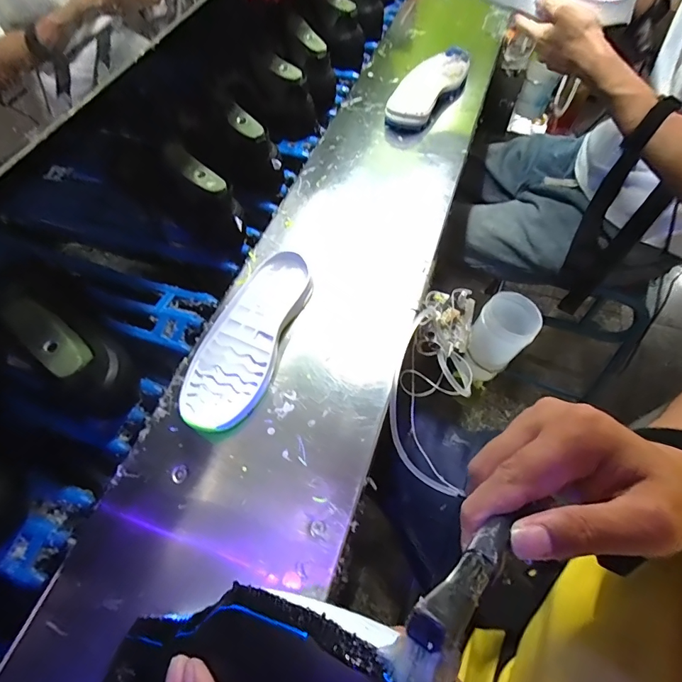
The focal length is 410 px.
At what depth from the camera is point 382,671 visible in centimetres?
14.0

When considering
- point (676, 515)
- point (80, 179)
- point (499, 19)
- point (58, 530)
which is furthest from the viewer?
point (499, 19)

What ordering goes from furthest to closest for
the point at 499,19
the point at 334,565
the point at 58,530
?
the point at 499,19 > the point at 58,530 > the point at 334,565

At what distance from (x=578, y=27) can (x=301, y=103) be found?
405mm

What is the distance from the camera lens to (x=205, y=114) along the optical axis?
0.678m

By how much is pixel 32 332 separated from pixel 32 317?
1.6cm

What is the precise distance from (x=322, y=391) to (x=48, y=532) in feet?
1.040

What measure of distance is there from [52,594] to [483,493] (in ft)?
1.297

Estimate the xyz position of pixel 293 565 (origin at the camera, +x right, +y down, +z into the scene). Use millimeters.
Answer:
(-43, 203, 372)

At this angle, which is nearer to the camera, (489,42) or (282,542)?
(282,542)

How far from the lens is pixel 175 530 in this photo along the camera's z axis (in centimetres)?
39.0

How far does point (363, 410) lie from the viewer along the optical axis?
17.49 inches

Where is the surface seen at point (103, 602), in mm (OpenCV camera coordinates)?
(-212, 233, 367)

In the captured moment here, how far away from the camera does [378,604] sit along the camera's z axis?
94.1 centimetres

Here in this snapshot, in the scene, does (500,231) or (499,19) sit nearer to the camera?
(500,231)

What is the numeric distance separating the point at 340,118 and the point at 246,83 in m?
0.173

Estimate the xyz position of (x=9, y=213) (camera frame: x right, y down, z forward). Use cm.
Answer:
(-55.1, -21.3, 68.3)

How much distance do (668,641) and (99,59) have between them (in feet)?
3.873

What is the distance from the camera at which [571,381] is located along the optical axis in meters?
1.208

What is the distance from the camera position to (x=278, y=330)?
48.8 cm

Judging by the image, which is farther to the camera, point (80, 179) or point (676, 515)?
point (80, 179)

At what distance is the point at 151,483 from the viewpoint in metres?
0.417

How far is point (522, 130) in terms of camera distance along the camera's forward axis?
4.139 feet
